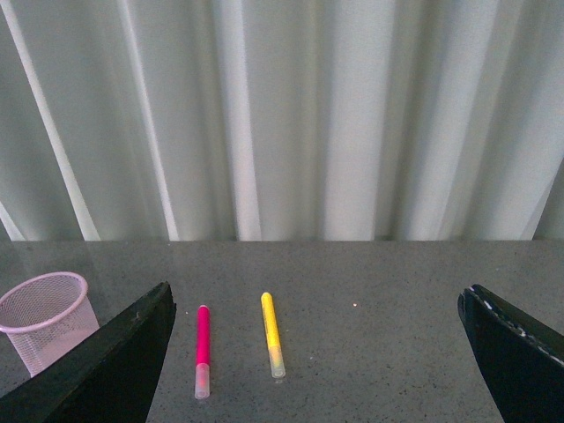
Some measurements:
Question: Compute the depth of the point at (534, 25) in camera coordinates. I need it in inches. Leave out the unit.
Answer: 19.8

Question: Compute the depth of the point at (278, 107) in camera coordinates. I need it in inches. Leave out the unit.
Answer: 21.2

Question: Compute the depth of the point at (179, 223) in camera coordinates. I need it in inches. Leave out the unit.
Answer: 25.4

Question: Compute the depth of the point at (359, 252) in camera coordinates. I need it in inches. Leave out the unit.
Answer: 24.4

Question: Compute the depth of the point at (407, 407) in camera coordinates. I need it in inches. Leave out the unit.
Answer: 14.5

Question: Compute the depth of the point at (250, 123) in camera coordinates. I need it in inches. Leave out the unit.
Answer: 20.8

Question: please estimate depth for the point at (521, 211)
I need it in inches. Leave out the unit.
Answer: 24.3

